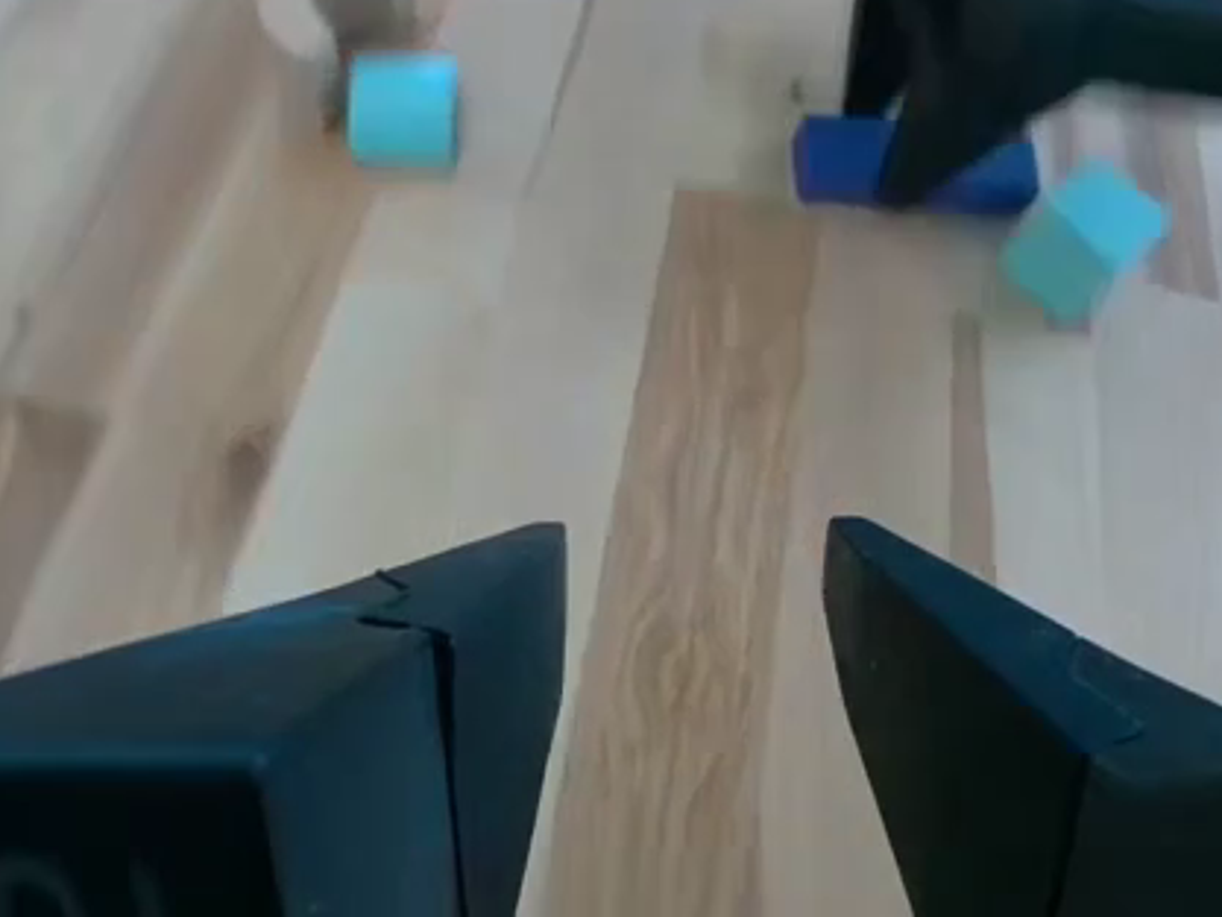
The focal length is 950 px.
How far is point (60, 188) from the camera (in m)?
0.27
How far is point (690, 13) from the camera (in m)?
0.33
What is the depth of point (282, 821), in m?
0.04
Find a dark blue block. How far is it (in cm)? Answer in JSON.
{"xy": [842, 142], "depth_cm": 30.0}
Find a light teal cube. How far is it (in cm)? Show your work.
Position in the image: (1097, 224)
Edges: (1037, 202), (1122, 274)
Span in pixels = √((1122 − 1037)² + (274 − 202)²) = 111 px
Actual span ≈ 3.1 cm
Depth = focal length × actual span ÷ span in pixels = 950 × 3.1 ÷ 111 = 26.5 cm
